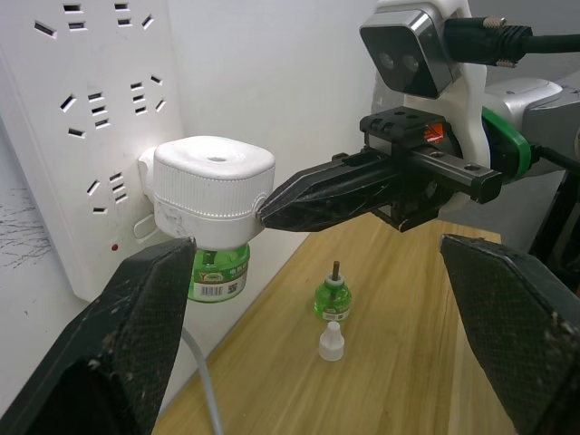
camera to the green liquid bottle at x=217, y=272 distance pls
about 7.1 inches
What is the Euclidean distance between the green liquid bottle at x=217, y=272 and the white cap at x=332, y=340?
about 9.0 inches
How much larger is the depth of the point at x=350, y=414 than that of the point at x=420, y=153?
about 5.8 inches
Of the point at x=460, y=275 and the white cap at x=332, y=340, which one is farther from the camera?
the white cap at x=332, y=340
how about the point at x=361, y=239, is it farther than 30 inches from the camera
no
